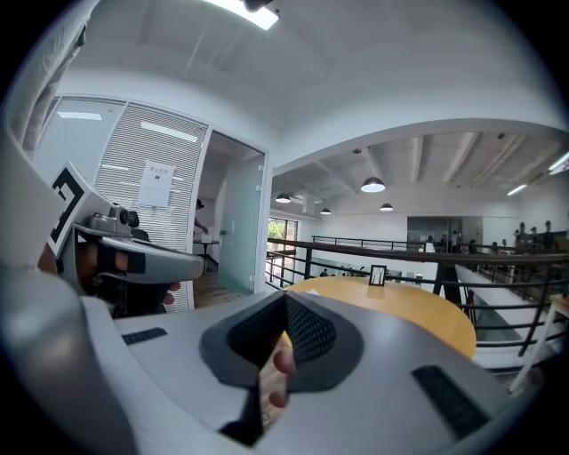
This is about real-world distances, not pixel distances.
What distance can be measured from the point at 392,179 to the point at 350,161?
2.194 meters

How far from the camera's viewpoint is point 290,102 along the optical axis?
1.925 meters

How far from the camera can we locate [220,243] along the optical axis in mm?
2248

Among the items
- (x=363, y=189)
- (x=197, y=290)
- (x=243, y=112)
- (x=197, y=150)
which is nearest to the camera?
(x=197, y=150)

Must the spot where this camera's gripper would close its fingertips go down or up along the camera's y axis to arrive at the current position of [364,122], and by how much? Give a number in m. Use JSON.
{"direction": "up", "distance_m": 1.089}

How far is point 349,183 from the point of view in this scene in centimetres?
487.6

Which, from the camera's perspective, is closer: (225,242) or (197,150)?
(197,150)

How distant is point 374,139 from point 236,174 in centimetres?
209.4

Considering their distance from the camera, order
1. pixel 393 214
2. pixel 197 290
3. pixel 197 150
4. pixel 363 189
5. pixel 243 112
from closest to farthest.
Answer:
pixel 197 150, pixel 243 112, pixel 197 290, pixel 363 189, pixel 393 214

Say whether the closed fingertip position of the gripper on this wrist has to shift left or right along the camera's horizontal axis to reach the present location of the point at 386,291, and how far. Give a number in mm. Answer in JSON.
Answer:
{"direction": "right", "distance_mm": 631}

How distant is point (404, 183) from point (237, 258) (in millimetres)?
6077

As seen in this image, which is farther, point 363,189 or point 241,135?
point 363,189

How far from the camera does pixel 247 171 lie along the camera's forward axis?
2014mm

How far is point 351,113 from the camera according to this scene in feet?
3.708

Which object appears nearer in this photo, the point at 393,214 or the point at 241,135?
the point at 241,135

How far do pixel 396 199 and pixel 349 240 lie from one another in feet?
8.492

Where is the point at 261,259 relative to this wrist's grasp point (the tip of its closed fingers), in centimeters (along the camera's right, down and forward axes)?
(-30.8, 43.8, 170.6)

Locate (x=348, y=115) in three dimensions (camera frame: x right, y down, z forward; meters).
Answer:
(0.717, -1.211, 1.156)

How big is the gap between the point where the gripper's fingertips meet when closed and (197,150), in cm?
169.0

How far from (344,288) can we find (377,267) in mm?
264

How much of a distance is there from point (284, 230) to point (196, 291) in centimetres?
500.3

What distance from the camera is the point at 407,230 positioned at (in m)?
3.903

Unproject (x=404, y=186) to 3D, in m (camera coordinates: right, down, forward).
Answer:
(4.625, -1.484, 3.993)

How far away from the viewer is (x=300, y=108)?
68.44 inches

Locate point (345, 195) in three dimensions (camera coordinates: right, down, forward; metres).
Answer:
(2.837, -1.344, 5.829)

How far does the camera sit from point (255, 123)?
1.671 m

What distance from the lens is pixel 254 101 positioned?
162.5 cm
